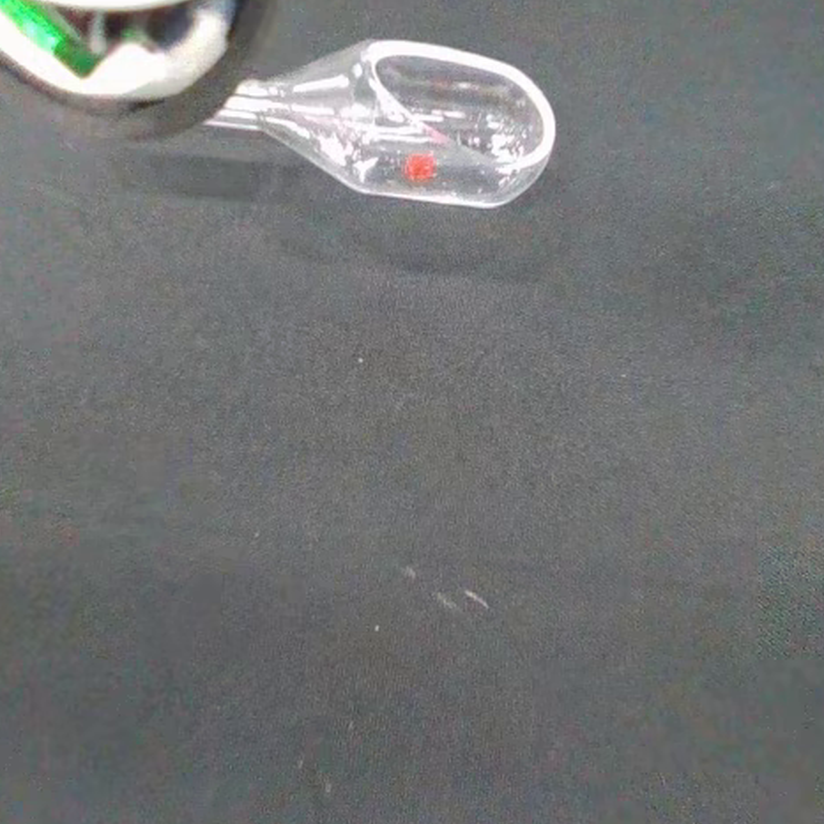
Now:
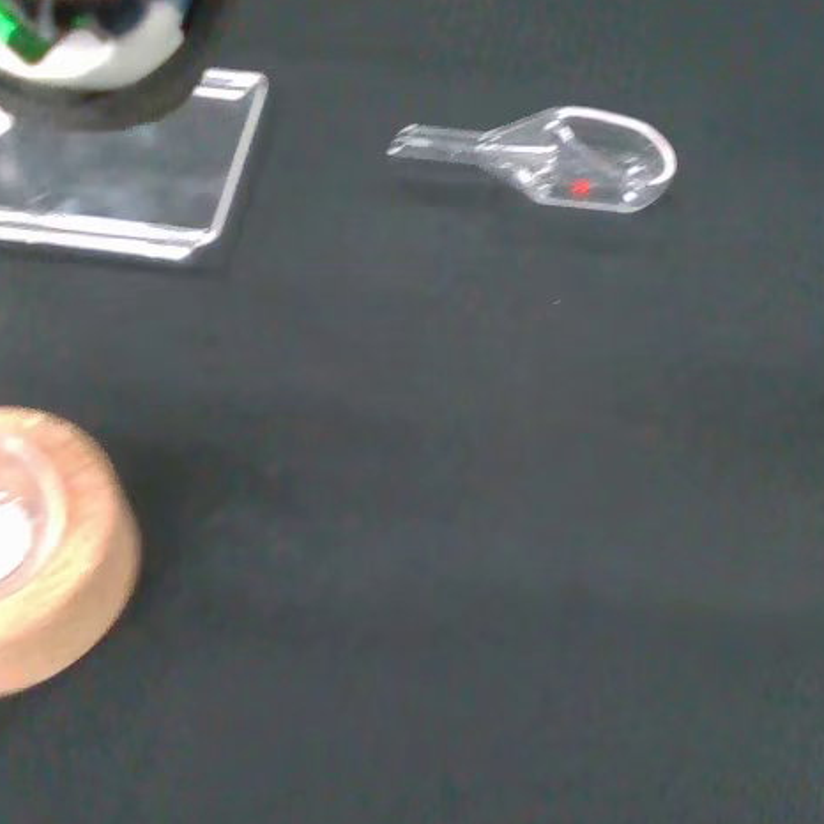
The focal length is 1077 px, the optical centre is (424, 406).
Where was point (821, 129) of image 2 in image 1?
[790, 70]
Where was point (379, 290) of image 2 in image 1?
[81, 344]
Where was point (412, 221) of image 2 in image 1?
[152, 226]
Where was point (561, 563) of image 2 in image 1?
out of view
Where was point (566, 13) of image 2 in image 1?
out of view
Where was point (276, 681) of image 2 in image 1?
out of view
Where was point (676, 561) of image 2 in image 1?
out of view
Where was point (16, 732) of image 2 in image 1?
out of view
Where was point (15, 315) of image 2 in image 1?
out of view
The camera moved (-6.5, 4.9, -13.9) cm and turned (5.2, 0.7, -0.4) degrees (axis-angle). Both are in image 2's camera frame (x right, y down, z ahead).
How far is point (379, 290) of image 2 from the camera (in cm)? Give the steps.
In image 1: (81, 344)
Lens distortion: small
Corrected for the turn = (81, 344) rotated by (-5.2, -0.7, 0.4) degrees = (67, 439)
Disparity in x = 67 - 379 = -312 px
Pixels from centre = 67 - 424 = -357 px
Depth = (focal length * move right - pixels from centre * move ahead) / disparity = (1077 * (-6.5) - (-357) * (-13.9)) / (-312) = (-7000.5 - 4962.3) / (-312) = -11962.8 / (-312) = 38.3 cm
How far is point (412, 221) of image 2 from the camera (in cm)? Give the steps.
In image 1: (152, 226)
Lens distortion: small
Corrected for the turn = (152, 226) rotated by (-5.2, -0.7, 0.4) degrees = (142, 323)
Disparity in x = 142 - 412 = -270 px
Pixels from centre = 142 - 424 = -282 px
Depth = (focal length * move right - pixels from centre * move ahead) / disparity = (1077 * (-6.5) - (-282) * (-13.9)) / (-270) = (-7000.5 - 3919.8) / (-270) = -10920.3 / (-270) = 40.4 cm
